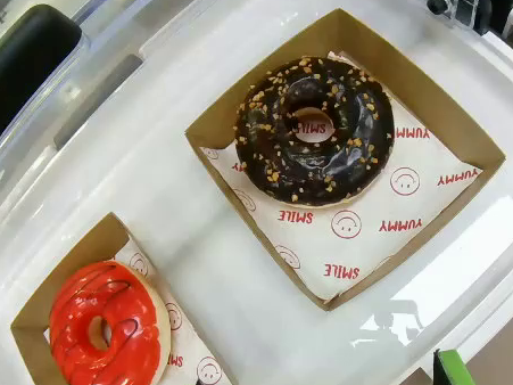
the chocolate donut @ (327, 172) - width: 0.089 m.
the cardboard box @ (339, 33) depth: 0.238 m.
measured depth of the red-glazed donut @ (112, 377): 0.231 m.
